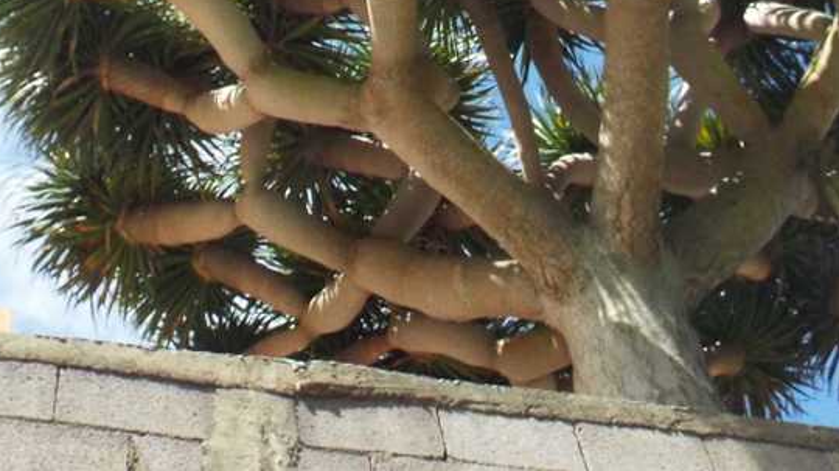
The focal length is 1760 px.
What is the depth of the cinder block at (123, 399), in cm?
396.9
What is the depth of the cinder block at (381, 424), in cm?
418.8
